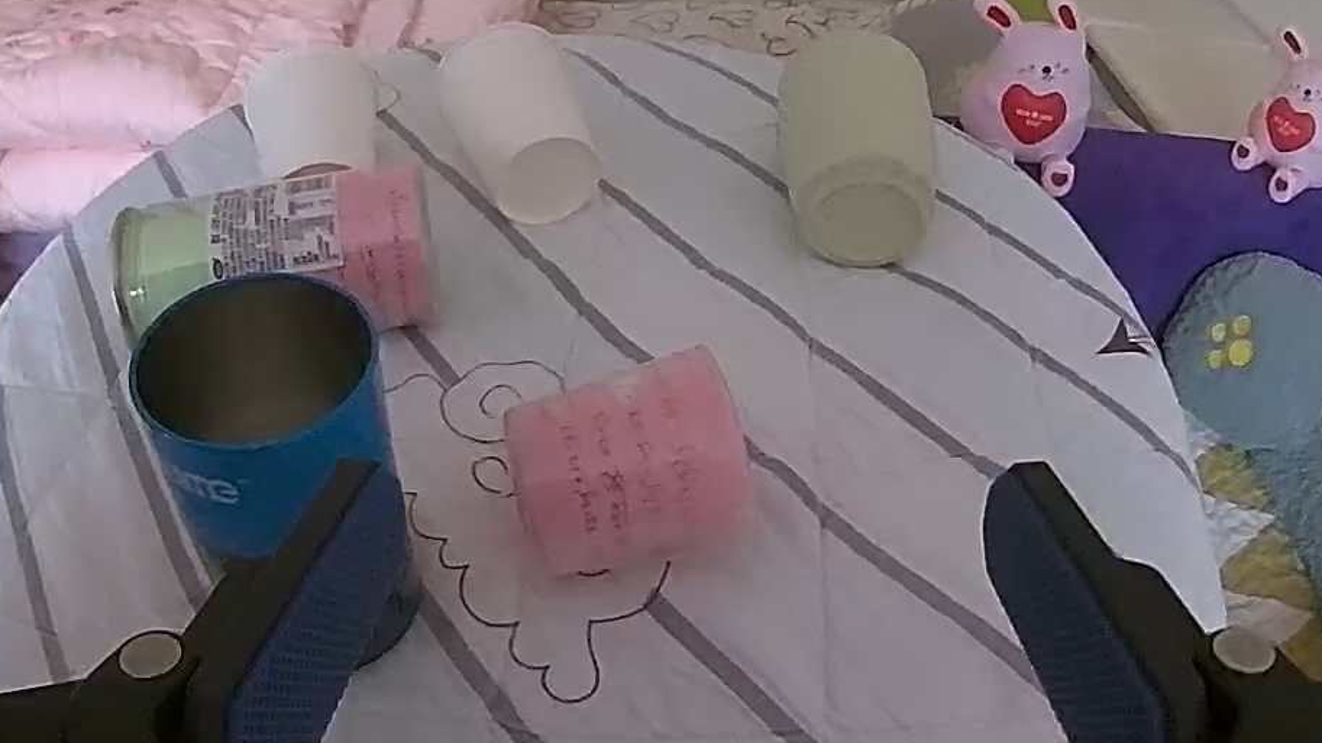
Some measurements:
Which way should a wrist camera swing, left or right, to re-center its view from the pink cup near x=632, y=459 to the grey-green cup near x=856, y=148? Right
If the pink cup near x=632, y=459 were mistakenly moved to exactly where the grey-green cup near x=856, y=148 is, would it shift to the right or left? Right
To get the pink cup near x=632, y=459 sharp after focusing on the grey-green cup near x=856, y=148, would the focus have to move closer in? Yes
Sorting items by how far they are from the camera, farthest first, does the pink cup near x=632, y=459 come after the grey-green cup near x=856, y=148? Yes
